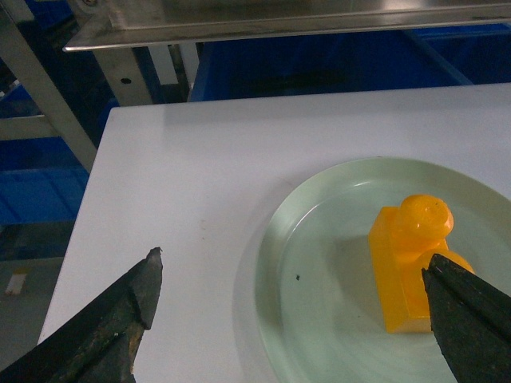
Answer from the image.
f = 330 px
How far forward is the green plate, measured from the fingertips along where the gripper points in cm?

About 4.2 centimetres.

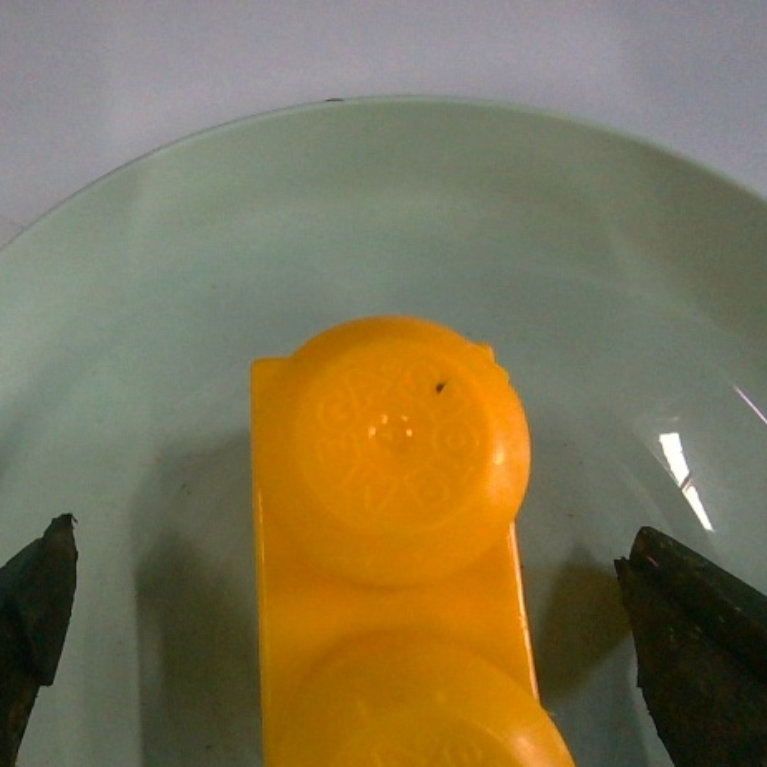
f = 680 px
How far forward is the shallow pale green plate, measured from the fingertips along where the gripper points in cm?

About 3.8 centimetres.

